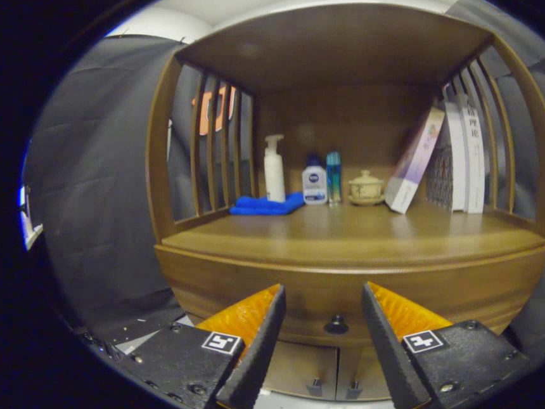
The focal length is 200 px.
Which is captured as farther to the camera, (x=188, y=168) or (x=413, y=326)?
(x=188, y=168)

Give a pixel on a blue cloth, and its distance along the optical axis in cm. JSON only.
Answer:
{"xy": [266, 205], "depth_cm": 42.4}

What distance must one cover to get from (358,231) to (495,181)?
0.277 meters

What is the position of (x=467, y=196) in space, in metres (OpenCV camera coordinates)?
(0.342, -0.018, 0.239)

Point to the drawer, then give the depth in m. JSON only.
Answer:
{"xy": [348, 297], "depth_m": 0.159}

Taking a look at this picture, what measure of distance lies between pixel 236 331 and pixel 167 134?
12.71 inches

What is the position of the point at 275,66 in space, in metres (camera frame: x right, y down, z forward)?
(-0.019, -0.345, 0.352)

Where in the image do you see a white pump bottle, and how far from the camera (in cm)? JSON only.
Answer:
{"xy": [274, 170], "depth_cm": 48.0}

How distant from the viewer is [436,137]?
0.852 feet

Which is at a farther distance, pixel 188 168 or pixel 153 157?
pixel 188 168

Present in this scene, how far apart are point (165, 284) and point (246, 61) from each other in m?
1.247

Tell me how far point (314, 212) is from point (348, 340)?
28.3 centimetres

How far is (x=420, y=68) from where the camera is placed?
0.837 feet

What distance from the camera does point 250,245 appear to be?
0.241 meters

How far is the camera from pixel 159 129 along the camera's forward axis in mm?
267

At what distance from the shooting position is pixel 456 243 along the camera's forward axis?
14.5cm

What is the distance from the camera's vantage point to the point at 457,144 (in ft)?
0.771

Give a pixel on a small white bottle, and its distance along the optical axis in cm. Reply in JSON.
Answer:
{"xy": [314, 182], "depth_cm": 47.7}

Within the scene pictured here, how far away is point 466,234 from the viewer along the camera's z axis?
0.157m

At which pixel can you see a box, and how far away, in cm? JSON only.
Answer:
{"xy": [415, 161], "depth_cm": 28.6}

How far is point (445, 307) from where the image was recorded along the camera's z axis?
0.391ft

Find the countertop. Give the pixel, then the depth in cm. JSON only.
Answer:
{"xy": [348, 234], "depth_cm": 24.1}

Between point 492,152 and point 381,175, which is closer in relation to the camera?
point 492,152
